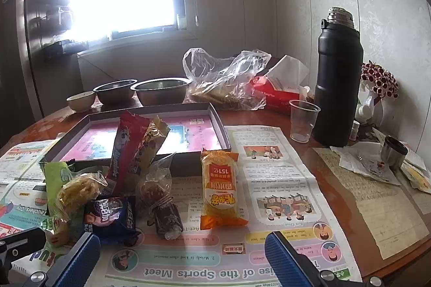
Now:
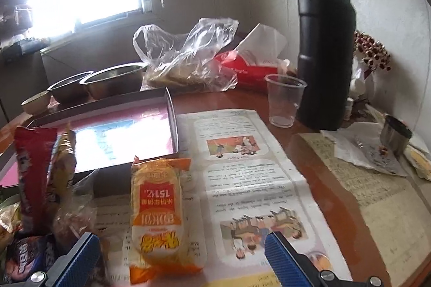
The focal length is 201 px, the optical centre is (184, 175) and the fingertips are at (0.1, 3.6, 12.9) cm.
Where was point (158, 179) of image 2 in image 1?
[220, 162]
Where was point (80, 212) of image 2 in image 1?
[162, 180]
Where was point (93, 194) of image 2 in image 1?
[169, 170]
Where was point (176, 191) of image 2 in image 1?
[232, 171]
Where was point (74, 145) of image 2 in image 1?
[165, 131]
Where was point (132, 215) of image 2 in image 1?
[204, 183]
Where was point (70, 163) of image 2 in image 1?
[158, 144]
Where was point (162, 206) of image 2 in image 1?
[224, 179]
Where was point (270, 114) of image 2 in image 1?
[291, 132]
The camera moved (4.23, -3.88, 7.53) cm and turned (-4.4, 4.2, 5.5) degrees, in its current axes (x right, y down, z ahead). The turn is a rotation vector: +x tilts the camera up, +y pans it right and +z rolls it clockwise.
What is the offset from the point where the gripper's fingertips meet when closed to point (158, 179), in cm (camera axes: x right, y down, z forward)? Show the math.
Match in image 1: (220, 162)
Lens distortion: small
Corrected for the turn = (220, 162) rotated by (4.4, -4.2, -5.5) degrees = (203, 144)
Parallax in x = 203 - 158 = 45 px
Pixels from centre = 203 - 184 = 19 px
Depth = (focal length * move right - pixels from centre * move ahead) / parallax = (201 * 4.23 - 19 * 7.53) / 45 = (850.23 - 143.07) / 45 = 707.16 / 45 = 15.7 cm
Right of the camera = (x - centre x) * depth / focal length = (158 - 184) * 15.7 / 201 = -2.0 cm
Down from the camera = (y - centre y) * depth / focal length = (179 - 175) * 15.7 / 201 = 0.3 cm
Offset = (right, down, depth) - fingertips = (-2.0, 0.3, 15.7) - (0.1, 3.6, 12.9) = (-2.1, -3.3, 2.8) cm
Between the fingers? no
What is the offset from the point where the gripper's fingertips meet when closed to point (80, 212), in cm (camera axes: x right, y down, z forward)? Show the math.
Match in image 1: (162, 180)
Lens distortion: too large to triangulate
Depth by eye ≈ 14.2 cm
Right of the camera ≈ -8.2 cm
Down from the camera ≈ 2.9 cm
Offset = (right, down, depth) - fingertips = (-8.2, 2.9, 14.2) - (0.1, 3.6, 12.9) = (-8.3, -0.7, 1.3) cm
Between the fingers? no
